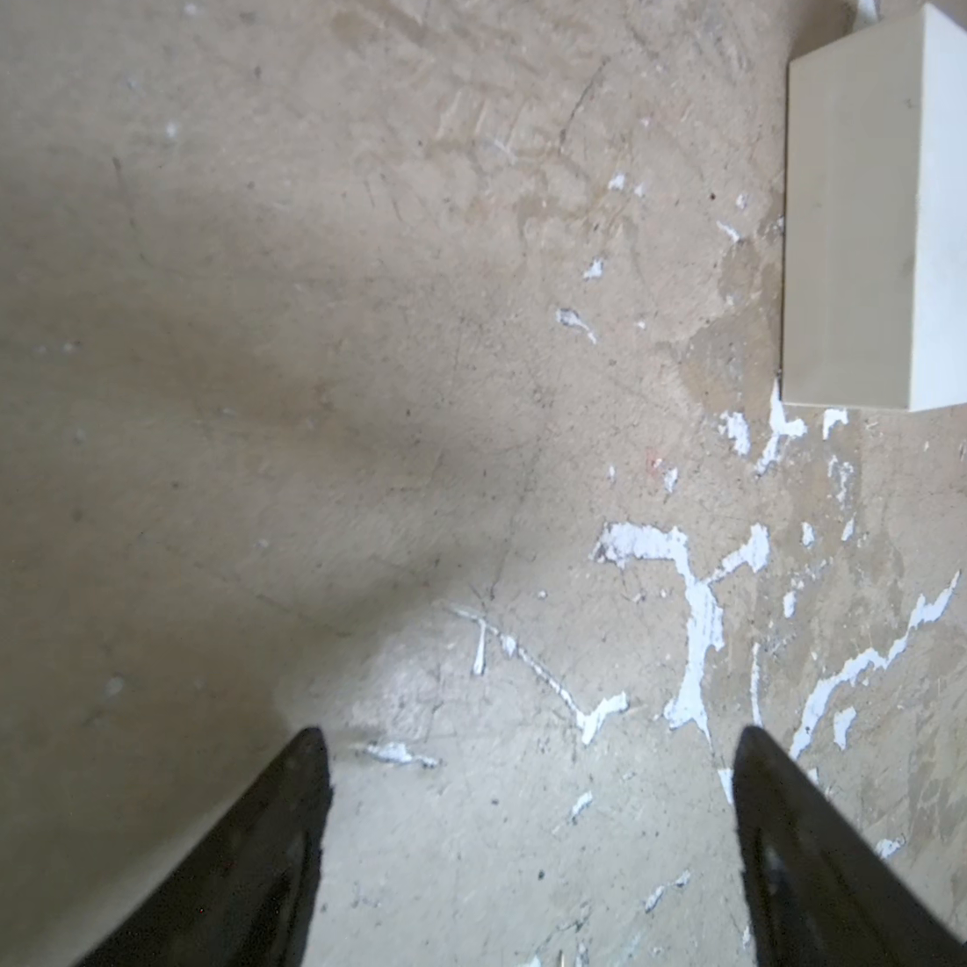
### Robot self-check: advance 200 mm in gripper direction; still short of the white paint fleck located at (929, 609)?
No

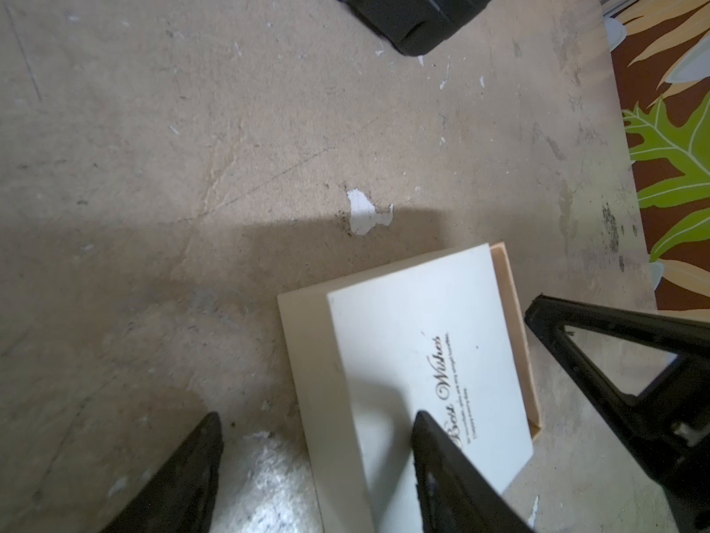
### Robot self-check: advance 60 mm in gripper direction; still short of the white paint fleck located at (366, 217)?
Yes

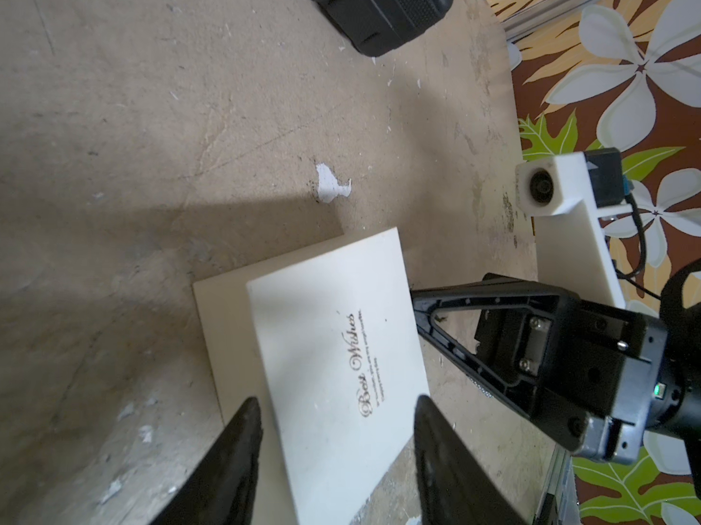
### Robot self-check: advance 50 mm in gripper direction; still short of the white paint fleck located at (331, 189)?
Yes

